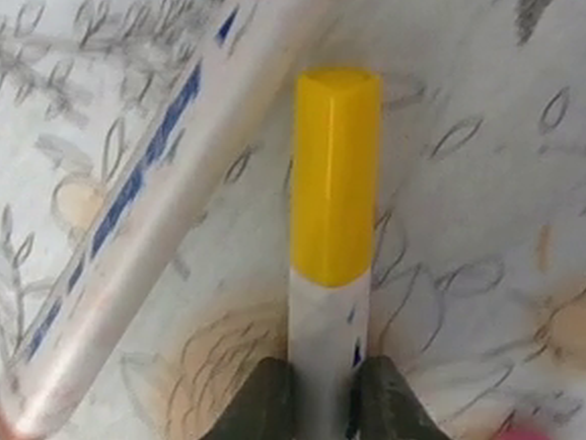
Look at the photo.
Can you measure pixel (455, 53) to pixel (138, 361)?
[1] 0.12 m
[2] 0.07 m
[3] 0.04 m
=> 2
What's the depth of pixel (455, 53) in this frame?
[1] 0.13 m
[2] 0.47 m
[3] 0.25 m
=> 1
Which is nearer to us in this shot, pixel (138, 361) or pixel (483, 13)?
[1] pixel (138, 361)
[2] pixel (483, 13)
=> 2
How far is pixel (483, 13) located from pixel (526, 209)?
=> 0.03 m
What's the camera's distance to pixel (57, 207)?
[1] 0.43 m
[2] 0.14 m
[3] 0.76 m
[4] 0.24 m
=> 2
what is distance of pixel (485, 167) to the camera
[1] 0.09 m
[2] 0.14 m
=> 2
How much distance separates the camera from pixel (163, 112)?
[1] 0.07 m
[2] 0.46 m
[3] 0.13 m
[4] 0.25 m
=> 3
